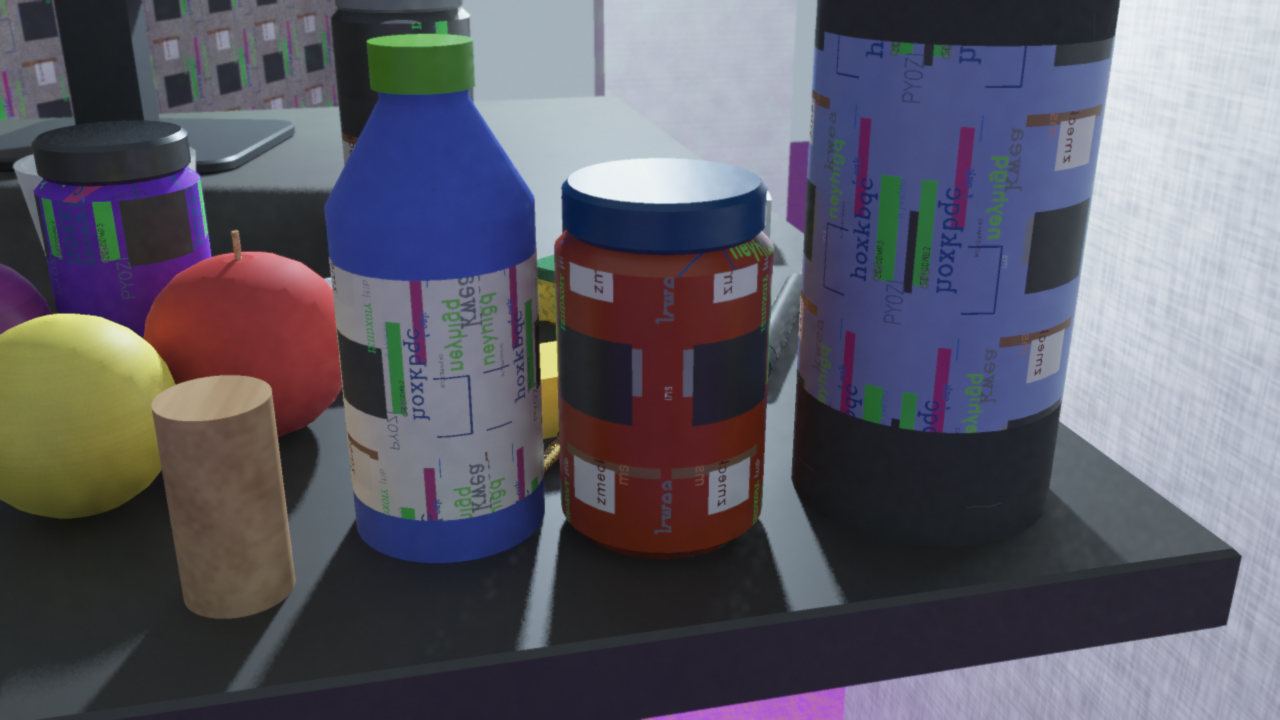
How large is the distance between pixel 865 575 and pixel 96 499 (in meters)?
0.242

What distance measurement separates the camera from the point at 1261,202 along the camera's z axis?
76.5 centimetres

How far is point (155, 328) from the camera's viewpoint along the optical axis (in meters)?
0.416

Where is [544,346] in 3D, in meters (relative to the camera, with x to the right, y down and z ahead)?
(-0.038, -0.005, 0.470)

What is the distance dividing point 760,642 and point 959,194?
140mm

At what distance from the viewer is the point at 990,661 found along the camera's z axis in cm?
36.5

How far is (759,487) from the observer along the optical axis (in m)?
0.376

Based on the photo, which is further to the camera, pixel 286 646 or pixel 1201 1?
pixel 1201 1

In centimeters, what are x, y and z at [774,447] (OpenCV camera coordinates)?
(5.0, 3.3, 44.2)

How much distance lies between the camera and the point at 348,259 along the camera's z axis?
33.7 centimetres

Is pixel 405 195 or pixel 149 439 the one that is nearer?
pixel 405 195

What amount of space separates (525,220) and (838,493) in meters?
0.135

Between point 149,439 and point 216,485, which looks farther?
point 149,439

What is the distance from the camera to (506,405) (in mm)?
357

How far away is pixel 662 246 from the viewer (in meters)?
0.327

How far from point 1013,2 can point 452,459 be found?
0.667 ft

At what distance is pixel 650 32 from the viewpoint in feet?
8.806
